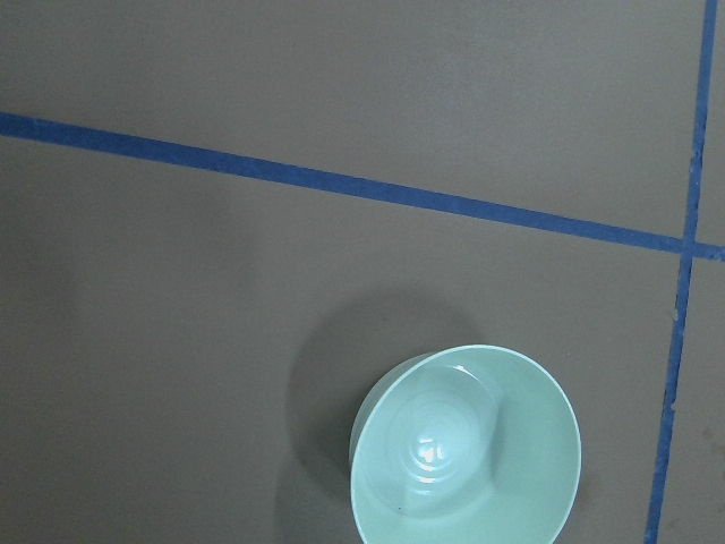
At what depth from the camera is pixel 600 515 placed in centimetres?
31.3

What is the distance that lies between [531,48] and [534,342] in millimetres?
167

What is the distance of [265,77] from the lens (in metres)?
0.26

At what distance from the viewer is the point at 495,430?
0.908 feet

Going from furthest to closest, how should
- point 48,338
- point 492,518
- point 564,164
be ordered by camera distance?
point 564,164
point 492,518
point 48,338

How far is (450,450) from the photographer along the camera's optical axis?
0.28m

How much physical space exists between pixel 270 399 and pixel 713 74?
0.34 meters

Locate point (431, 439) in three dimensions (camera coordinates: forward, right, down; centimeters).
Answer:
(27.2, 3.5, 8.5)

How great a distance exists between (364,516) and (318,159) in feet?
0.57

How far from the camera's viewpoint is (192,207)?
0.25 m

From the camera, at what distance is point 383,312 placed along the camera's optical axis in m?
0.28

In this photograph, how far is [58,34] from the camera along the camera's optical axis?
236mm

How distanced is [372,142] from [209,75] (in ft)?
0.28

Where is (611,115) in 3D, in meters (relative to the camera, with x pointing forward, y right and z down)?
(0.312, 0.147, -0.095)

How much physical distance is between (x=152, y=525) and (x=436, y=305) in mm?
176

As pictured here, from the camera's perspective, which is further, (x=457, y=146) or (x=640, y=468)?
(x=640, y=468)

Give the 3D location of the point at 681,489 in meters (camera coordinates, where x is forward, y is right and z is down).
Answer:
(0.329, 0.200, 0.134)

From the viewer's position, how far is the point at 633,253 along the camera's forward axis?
1.042 ft

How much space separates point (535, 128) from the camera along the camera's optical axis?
299 mm

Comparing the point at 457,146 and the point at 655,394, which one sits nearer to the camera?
the point at 457,146

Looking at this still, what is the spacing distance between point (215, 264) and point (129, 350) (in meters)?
0.06

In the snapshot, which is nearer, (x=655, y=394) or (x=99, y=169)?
(x=99, y=169)

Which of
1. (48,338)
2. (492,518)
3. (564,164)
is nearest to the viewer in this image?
(48,338)
